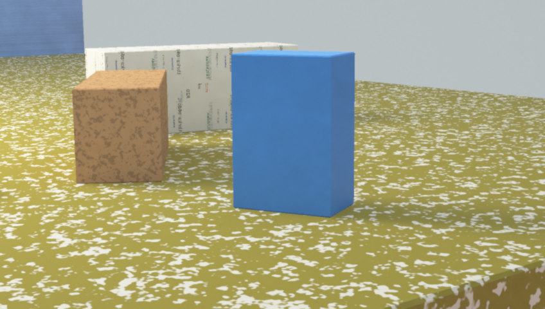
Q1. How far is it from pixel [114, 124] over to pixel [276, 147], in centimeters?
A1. 14.6

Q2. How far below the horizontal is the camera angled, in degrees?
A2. 10

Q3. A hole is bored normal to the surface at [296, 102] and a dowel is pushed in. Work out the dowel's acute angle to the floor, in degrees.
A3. 0

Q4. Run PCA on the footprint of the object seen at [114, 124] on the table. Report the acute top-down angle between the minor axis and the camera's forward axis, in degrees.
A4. 85

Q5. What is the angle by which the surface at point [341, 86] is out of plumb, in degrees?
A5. 0

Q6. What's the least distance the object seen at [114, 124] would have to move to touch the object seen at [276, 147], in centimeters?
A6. 8.5

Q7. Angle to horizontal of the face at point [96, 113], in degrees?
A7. 90

